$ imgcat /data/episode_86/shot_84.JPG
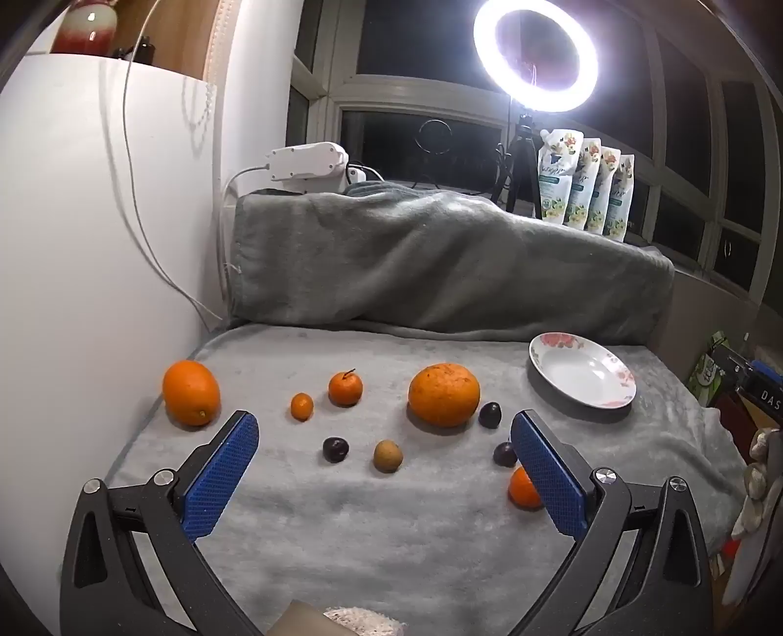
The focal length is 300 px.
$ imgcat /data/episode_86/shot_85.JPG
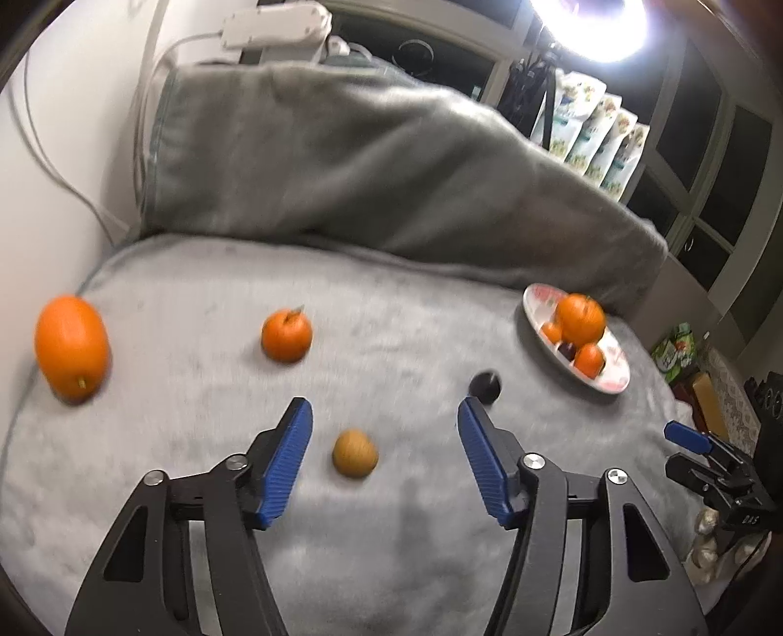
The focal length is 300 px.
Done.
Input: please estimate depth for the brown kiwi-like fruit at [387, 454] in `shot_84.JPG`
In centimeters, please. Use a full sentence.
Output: The brown kiwi-like fruit at [387, 454] in `shot_84.JPG` lies at roughly 24.1 centimeters from the camera.
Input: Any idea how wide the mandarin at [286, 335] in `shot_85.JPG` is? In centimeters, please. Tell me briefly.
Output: The mandarin at [286, 335] in `shot_85.JPG` measures 3.8 centimeters across.
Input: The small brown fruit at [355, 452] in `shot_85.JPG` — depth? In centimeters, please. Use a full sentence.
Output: Seen from the camera, the small brown fruit at [355, 452] in `shot_85.JPG` lies at a depth of 15.5 centimeters.
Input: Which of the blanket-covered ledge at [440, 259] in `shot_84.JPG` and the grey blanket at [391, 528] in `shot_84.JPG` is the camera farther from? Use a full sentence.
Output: Of the blanket-covered ledge at [440, 259] in `shot_84.JPG` and the grey blanket at [391, 528] in `shot_84.JPG`, the one with the larger depth is the blanket-covered ledge.
